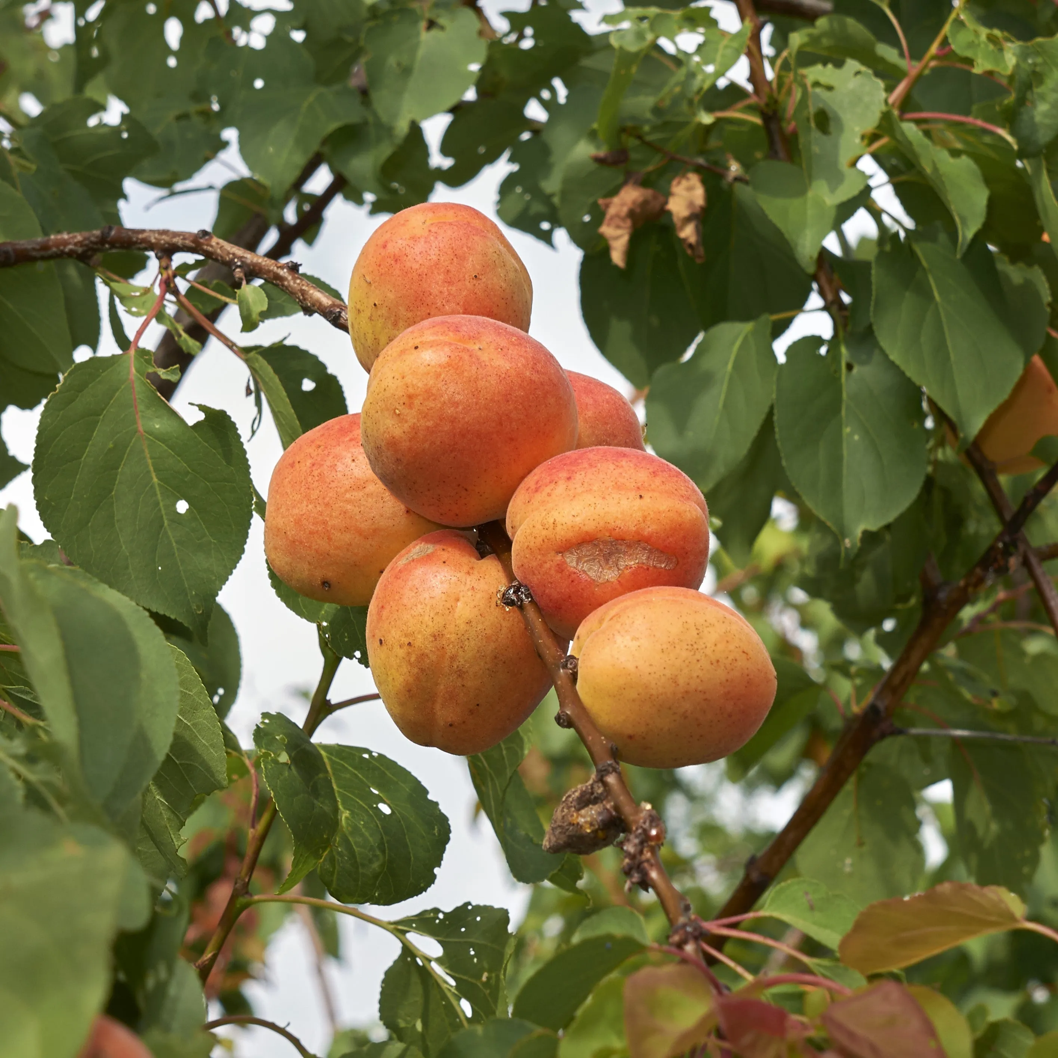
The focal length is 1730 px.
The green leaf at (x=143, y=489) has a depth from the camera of 44.1 centimeters.
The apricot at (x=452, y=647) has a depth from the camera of 37.4 centimeters.
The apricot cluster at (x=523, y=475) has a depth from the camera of 38.8 centimeters.
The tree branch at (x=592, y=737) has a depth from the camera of 34.1 centimeters.
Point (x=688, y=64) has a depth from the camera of 58.9 centimeters.
